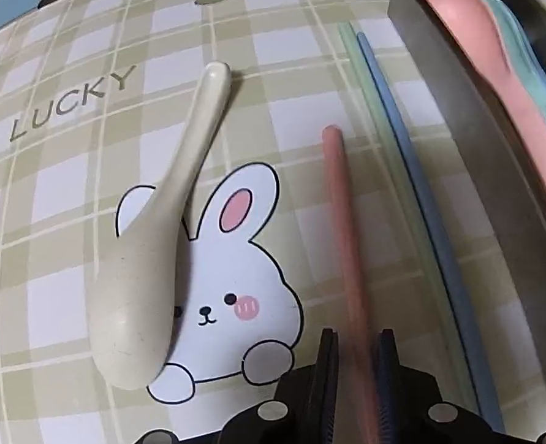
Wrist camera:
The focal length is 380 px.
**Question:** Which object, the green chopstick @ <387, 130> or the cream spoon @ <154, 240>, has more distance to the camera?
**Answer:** Probably the green chopstick.

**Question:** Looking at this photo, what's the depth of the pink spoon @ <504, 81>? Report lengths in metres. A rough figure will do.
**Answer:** That's 0.15 metres.

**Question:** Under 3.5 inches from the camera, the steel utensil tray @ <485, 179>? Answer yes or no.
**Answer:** No.

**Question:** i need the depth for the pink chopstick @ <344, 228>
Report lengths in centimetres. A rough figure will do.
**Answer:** That's 15 centimetres.

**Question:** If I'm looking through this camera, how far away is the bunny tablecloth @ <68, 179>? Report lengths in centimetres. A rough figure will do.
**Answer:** Its depth is about 17 centimetres.

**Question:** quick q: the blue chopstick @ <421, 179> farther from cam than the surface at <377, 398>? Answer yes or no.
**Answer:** Yes.

